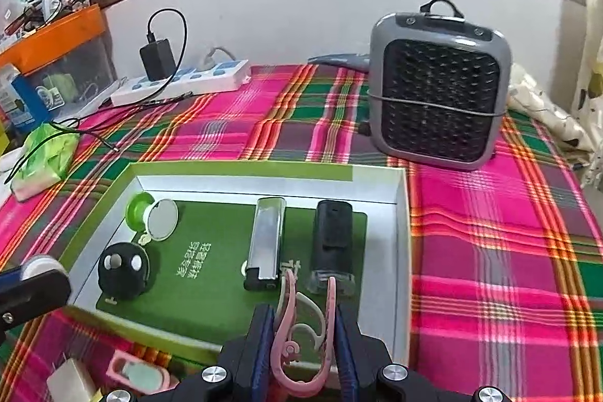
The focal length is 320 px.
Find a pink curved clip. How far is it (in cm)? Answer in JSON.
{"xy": [305, 387], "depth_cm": 9.8}
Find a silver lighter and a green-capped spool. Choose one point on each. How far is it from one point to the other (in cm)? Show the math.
Silver lighter: pixel (265, 248), depth ≈ 20.8 cm
Green-capped spool: pixel (152, 217), depth ≈ 21.6 cm
Difference across the image ≈ 8.8 cm
Depth difference = 21.6 − 20.8 = 0.8 cm
Straight-line distance = √(difference across the image² + depth difference²) = √(8.8² + 0.8²) = 8.8 cm
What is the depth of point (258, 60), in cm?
58.0
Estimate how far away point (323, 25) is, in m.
0.508
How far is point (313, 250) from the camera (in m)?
0.194
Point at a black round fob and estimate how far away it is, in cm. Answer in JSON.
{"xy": [124, 272], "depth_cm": 19.5}
